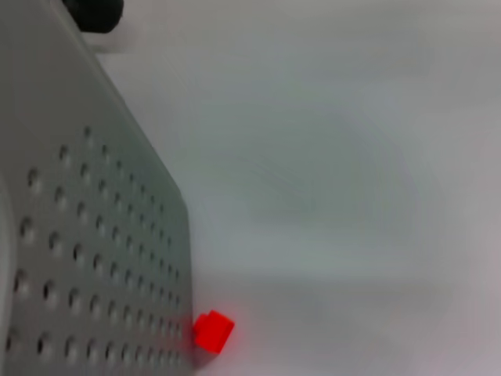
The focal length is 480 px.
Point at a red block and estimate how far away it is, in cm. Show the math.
Location: (213, 328)
Opposite edges: (202, 348), (220, 313)
Size in the image = √((220 − 202)² + (348 − 313)²) = 39 px
True size ≈ 1.5 cm
Depth = focal length × true size / size in the image = 480 × 1.5 / 39 = 18.5 cm
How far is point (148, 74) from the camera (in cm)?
26.4
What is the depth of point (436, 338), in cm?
19.9
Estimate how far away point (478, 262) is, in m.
0.207
